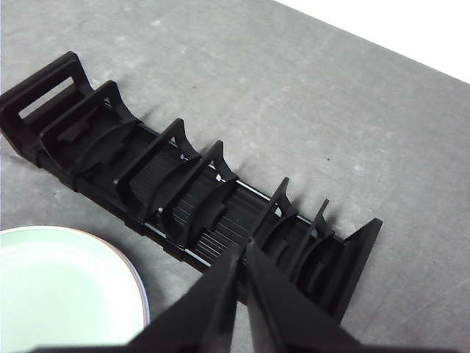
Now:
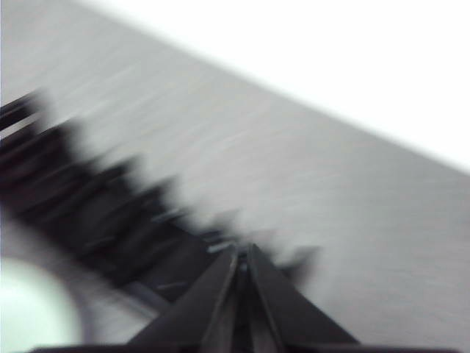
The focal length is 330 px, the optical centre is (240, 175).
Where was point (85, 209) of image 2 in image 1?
[137, 173]
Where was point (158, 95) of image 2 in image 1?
[204, 42]
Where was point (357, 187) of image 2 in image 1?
[426, 147]
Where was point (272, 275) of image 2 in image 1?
on the gripper
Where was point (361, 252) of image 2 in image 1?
[428, 223]
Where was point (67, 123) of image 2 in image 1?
[113, 76]
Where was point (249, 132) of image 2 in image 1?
[304, 83]
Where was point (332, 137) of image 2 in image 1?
[399, 87]
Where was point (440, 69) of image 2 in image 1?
out of view
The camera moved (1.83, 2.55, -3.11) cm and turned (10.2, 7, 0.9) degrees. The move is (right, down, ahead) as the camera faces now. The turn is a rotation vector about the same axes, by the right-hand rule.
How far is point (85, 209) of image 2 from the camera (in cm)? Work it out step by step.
In image 1: (137, 173)
Lens distortion: small
Corrected for the turn = (137, 173) rotated by (-10.2, -7, -0.9) degrees = (89, 236)
Disparity in y = 236 - 209 = 27 px
Pixels from centre = 236 - 175 = 61 px
Depth = (focal length × move down - pixels from centre × move ahead) / disparity = (330 × 2.55 - 61 × (-3.11)) / 27 = (841.5 - (-189.71)) / 27 = 1031.21 / 27 = 38.2 cm
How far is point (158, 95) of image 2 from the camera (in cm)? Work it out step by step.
In image 1: (204, 42)
Lens distortion: small
Corrected for the turn = (204, 42) rotated by (-10.2, -7, -0.9) degrees = (164, 105)
Disparity in y = 105 - 95 = 10 px
Pixels from centre = 105 - 175 = -70 px
Depth = (focal length × move down - pixels from centre × move ahead) / disparity = (330 × 2.55 - (-70) × (-3.11)) / 10 = (841.5 - 217.7) / 10 = 623.8 / 10 = 62.4 cm
